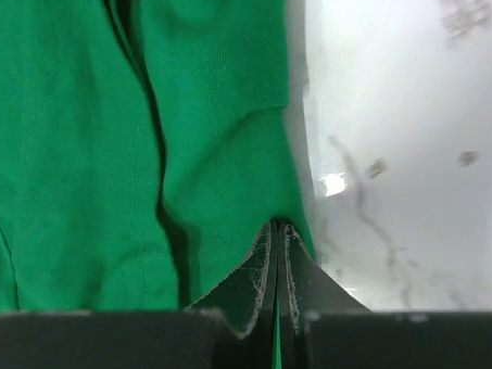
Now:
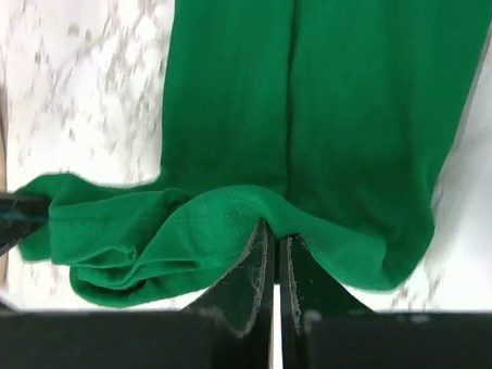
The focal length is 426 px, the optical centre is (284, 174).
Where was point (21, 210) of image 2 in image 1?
moved
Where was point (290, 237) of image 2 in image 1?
on the gripper
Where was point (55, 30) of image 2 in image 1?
out of view
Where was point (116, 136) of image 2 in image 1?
out of view
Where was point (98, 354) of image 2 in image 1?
on the gripper
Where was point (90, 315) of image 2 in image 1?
on the gripper
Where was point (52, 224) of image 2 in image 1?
out of view
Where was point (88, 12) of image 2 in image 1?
out of view
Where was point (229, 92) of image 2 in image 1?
out of view
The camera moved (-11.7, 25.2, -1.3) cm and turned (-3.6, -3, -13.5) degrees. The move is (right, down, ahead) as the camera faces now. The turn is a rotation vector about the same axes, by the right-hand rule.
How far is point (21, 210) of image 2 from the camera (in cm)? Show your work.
In image 1: it moved, so can't triangulate
Estimated depth ≈ 21.3 cm
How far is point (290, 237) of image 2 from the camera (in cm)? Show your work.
In image 1: it moves with the camera, so can't triangulate
Estimated depth ≈ 12.8 cm
